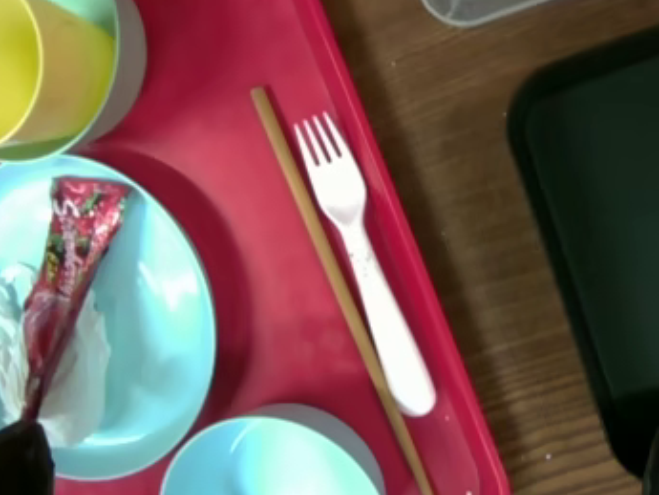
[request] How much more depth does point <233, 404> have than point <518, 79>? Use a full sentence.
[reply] Point <233, 404> sits deeper in the scene than point <518, 79>, by 6.4 cm.
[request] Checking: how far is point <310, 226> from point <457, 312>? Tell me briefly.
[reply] From point <310, 226> to point <457, 312> it is 8.6 cm.
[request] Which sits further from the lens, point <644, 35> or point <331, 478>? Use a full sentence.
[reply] Looking at point <331, 478> and point <644, 35>, the one further back is point <331, 478>.
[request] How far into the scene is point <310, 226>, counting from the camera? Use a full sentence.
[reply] As far as I can tell, point <310, 226> is 31.6 cm from the camera.
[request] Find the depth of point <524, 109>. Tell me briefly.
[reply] The z-distance from the camera to point <524, 109> is 28.5 cm.
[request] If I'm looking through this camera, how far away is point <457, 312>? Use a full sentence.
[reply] As far as I can tell, point <457, 312> is 31.1 cm from the camera.
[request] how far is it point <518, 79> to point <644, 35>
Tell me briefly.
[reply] The straight-line distance between point <518, 79> and point <644, 35> is 5.7 cm.
